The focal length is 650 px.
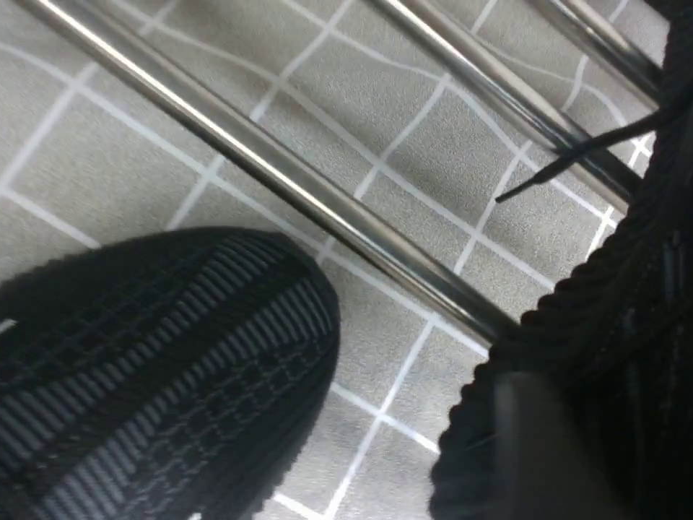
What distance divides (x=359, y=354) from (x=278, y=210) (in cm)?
5.9

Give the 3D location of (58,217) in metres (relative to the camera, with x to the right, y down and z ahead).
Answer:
(-0.092, -0.013, 0.211)

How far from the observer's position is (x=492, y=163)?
25.8 centimetres

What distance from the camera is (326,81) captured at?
0.248 meters

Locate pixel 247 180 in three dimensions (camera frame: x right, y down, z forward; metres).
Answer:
(-0.035, -0.028, 0.231)

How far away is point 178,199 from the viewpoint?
223 millimetres

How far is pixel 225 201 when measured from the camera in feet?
0.746

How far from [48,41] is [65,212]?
0.193 ft

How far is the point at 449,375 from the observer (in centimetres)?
23.7

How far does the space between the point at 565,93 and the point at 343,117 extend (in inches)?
3.96

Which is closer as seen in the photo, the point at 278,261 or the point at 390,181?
the point at 278,261

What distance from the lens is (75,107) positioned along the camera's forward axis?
0.219 metres

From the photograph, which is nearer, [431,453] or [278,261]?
[278,261]

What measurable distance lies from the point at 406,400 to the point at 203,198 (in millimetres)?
100

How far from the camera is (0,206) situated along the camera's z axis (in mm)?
207

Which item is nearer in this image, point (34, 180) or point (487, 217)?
point (34, 180)

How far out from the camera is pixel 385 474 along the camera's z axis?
0.225m
